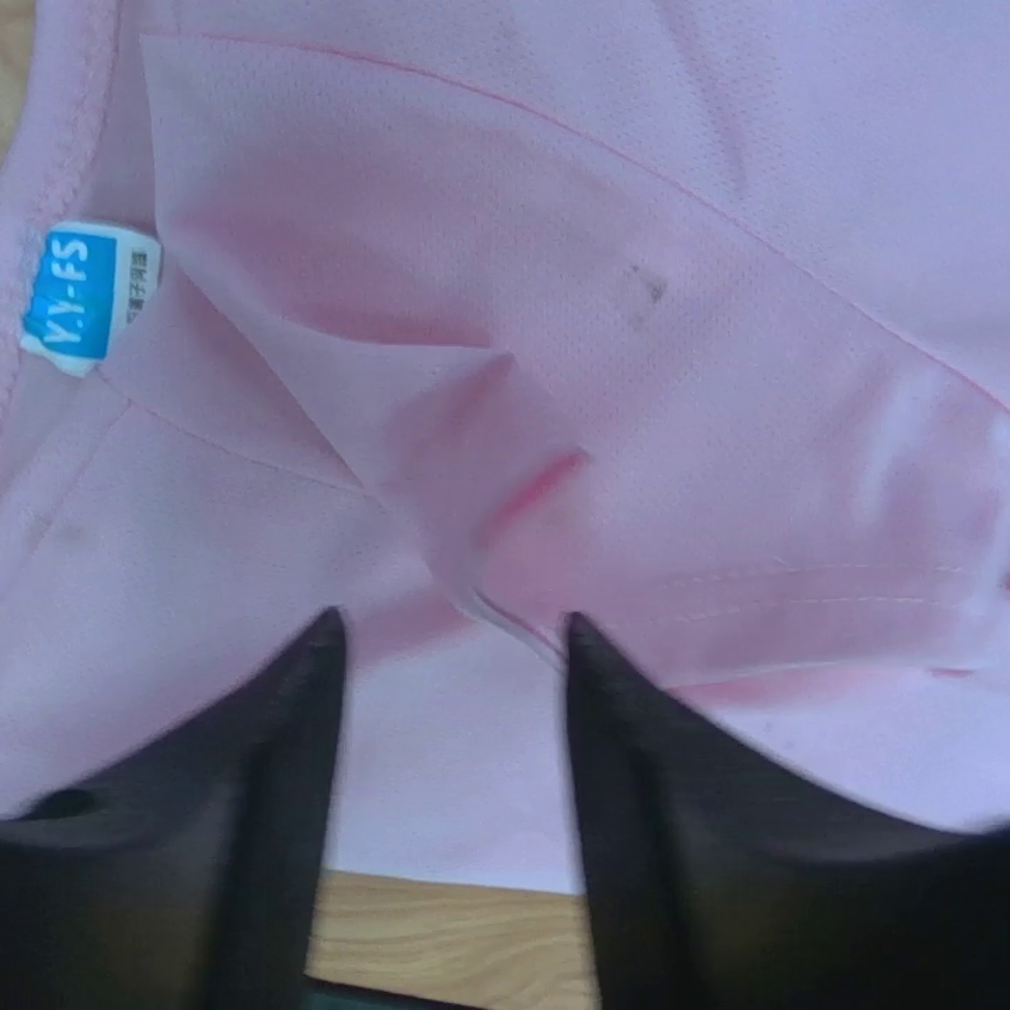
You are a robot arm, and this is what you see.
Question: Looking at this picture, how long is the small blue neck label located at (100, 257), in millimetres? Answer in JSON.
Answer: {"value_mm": 26}

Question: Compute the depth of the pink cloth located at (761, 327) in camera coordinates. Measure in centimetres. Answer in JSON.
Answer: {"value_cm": 18.5}

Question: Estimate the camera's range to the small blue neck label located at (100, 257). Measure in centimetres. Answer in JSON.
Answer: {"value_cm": 15.4}

